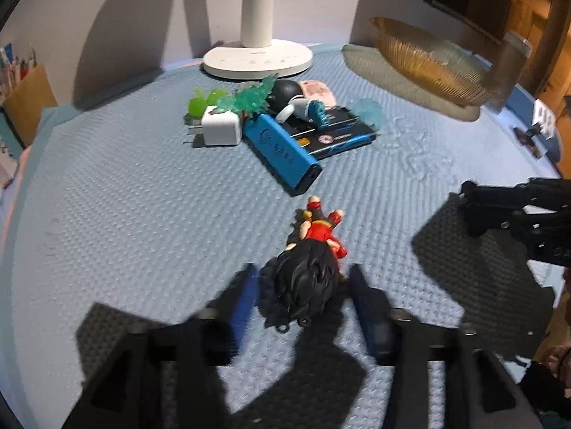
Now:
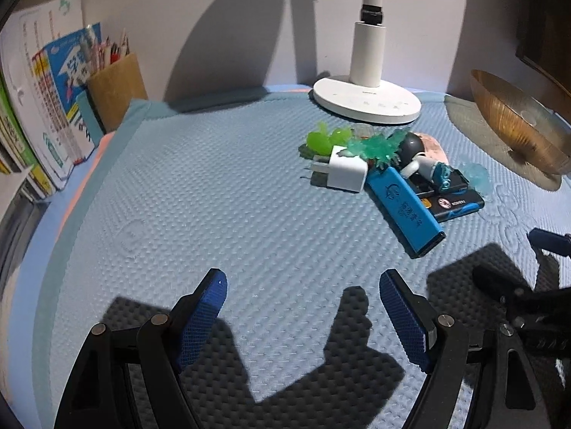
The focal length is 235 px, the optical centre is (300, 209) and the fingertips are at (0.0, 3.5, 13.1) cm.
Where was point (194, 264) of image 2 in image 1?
[99, 243]
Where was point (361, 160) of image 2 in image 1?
[232, 113]
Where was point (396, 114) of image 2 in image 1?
[282, 67]
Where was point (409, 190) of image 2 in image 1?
[281, 132]
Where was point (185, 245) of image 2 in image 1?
[92, 228]
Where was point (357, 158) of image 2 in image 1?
[228, 113]
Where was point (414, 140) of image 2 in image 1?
[291, 85]
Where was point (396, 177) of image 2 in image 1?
[267, 122]
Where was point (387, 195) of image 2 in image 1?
[261, 141]
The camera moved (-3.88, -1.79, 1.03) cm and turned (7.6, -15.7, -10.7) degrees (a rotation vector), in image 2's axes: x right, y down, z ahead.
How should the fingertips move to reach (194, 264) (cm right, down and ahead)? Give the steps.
In image 1: (99, 243)
Lens distortion: too large to triangulate
Estimated depth ≈ 14.2 cm
Right of the camera ≈ -7.1 cm
Down from the camera ≈ 3.6 cm
Offset = (right, down, depth) - fingertips = (-7.1, 3.6, 14.2) - (0.0, 3.5, 13.1) = (-7.1, 0.1, 1.1) cm
Between the fingers? no
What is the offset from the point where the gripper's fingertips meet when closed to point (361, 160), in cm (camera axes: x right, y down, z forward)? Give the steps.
In image 1: (232, 113)
Lens distortion: too large to triangulate
Estimated depth ≈ 17.1 cm
Right of the camera = (x - centre x) * depth / focal length = (361 - 300) * 17.1 / 235 = 4.4 cm
Down from the camera = (y - centre y) * depth / focal length = (160 - 209) * 17.1 / 235 = -3.6 cm
Offset = (right, down, depth) - fingertips = (4.4, -3.6, 17.1) - (0.0, 3.5, 13.1) = (4.4, -7.1, 4.0) cm
Between the fingers? no
